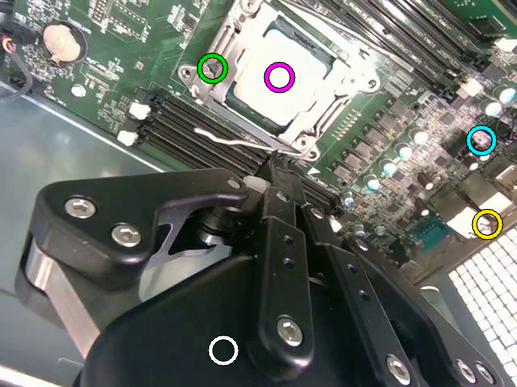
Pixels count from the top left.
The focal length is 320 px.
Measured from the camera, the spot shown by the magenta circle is 7.1 inches away.
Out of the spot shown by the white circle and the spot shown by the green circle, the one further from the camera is the spot shown by the green circle.
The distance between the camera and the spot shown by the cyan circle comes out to 7.9 inches.
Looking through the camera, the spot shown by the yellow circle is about 7.9 inches away.
